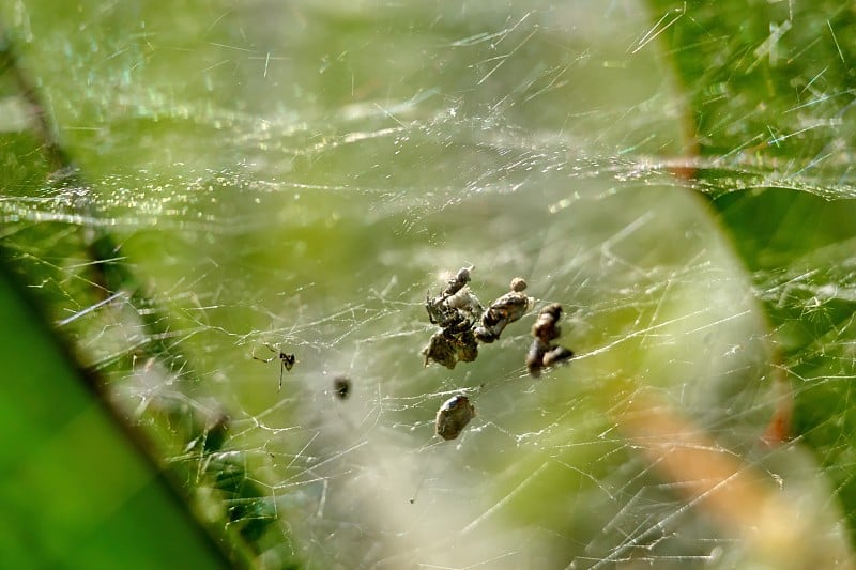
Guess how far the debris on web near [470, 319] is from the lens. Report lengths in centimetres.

Looks like 13.3 cm.

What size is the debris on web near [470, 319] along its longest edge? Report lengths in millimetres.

I'd say 15 mm.

